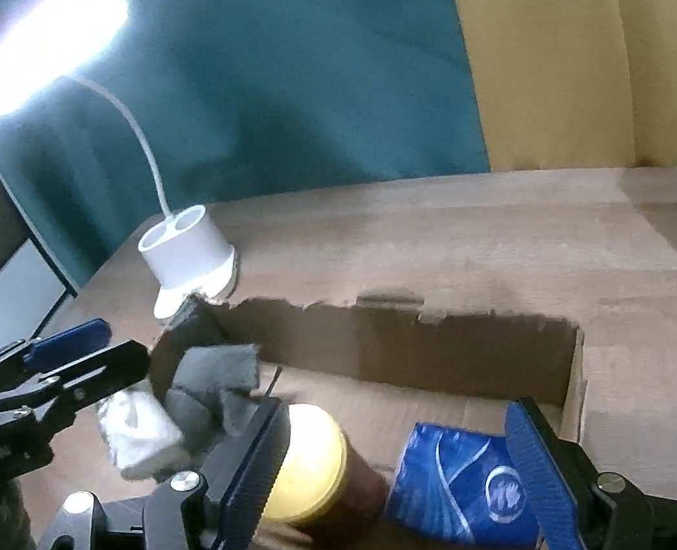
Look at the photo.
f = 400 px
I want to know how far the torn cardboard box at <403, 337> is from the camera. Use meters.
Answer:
0.204
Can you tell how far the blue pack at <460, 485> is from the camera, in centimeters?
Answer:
15.9
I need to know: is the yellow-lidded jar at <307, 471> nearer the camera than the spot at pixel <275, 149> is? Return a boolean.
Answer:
True
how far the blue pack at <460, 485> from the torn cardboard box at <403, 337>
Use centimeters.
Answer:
8.2
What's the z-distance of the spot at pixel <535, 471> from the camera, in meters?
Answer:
0.080
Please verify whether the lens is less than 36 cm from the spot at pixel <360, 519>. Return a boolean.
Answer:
True
